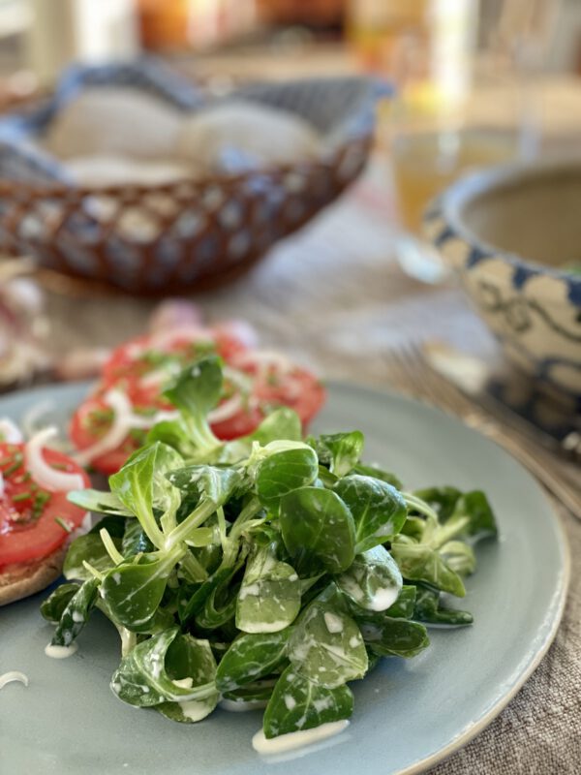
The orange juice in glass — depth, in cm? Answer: roughly 73.6 cm
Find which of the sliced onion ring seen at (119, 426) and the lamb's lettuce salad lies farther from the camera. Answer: the sliced onion ring
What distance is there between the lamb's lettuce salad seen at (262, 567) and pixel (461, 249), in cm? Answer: roughly 17.7 cm
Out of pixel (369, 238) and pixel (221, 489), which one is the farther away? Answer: pixel (369, 238)
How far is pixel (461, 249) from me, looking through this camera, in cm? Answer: roughly 50.6 cm
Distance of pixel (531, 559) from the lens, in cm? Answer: roughly 42.8 cm
